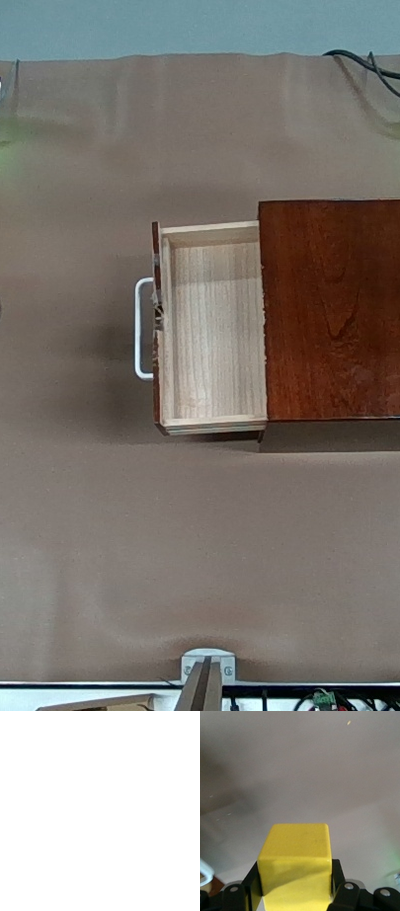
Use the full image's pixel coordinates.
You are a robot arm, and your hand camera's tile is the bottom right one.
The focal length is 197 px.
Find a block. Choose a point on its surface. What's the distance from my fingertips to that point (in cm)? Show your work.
Where the fingertips would meet: at (297, 869), depth: about 16.4 cm
Block: at (295, 865), depth: about 12.6 cm
Forward = object depth - fingertip depth = 12.6 - 16.4 = -3.8 cm
Right of the fingertips: about 0.1 cm
Down from the fingertips: about -1.6 cm
Distance = sqrt(forward^2 + right^2 + down^2) = sqrt((-3.8)^2 + 0.1^2 + (-1.6)^2) = 4.1 cm
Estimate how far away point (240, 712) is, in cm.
33.0
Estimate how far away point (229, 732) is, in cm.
34.6
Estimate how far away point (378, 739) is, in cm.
37.7
